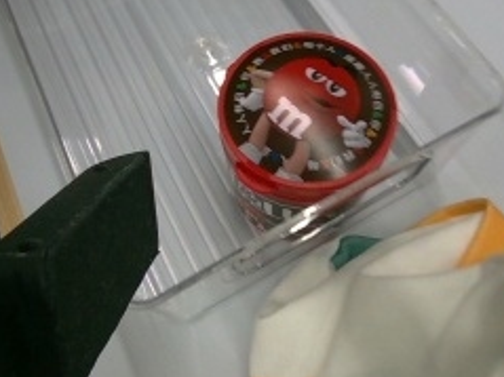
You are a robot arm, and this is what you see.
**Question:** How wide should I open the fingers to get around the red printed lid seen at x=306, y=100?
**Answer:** Approx. 6.4 cm

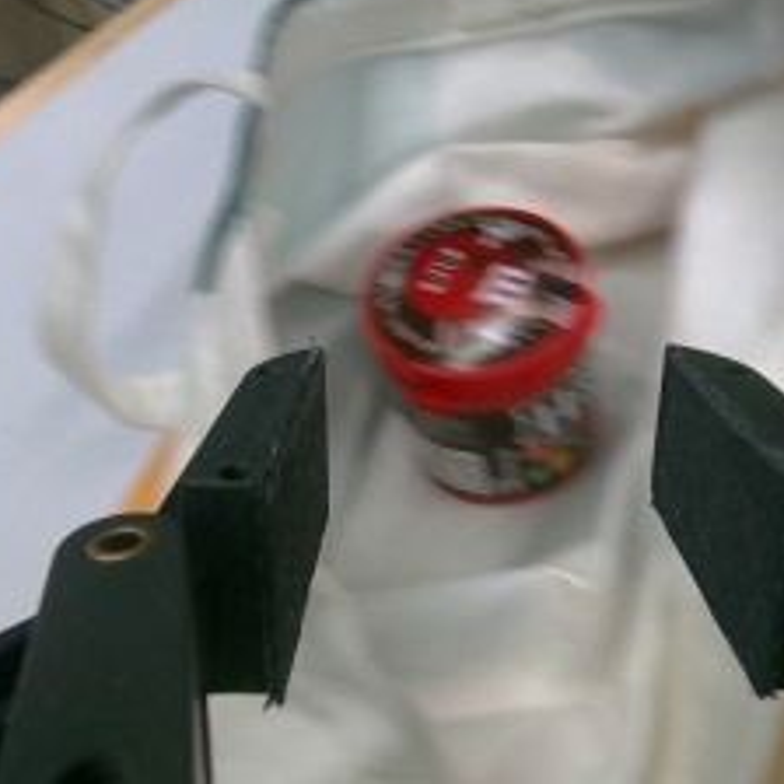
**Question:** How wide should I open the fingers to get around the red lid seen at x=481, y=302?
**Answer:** Approx. 6.1 cm

